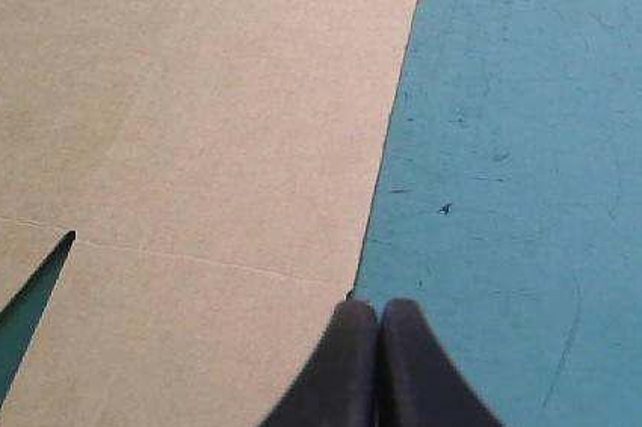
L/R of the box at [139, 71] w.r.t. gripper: left
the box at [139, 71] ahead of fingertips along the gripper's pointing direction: 196 millimeters
